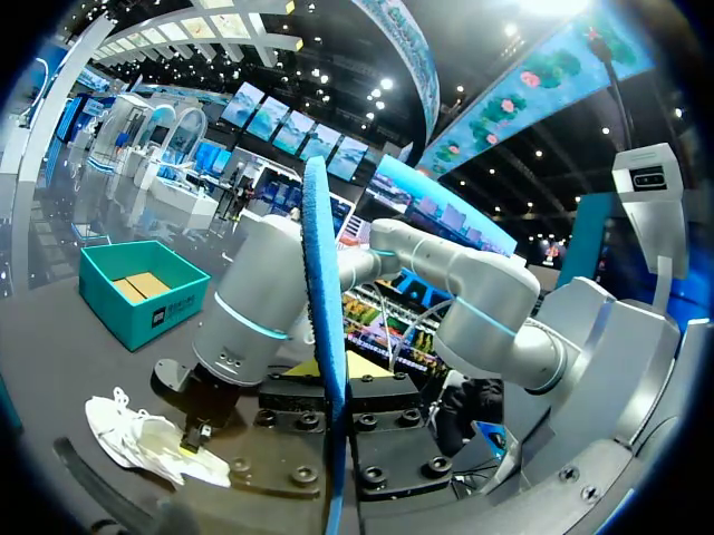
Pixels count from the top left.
Q1. Can you measure the surface at x=528, y=222 to the surface at x=183, y=142? I need it in cm.
A1. Around 978cm.

Q2. farther from camera: the surface at x=528, y=222 than the surface at x=447, y=81?
A2. Yes.

Q3. What distance separates the surface at x=183, y=142 from the camera? I need it in cm.
A3. Around 396cm.

Q4. I need to know which is nearer the camera, the surface at x=466, y=178 or the surface at x=198, y=190.
A4. The surface at x=198, y=190.

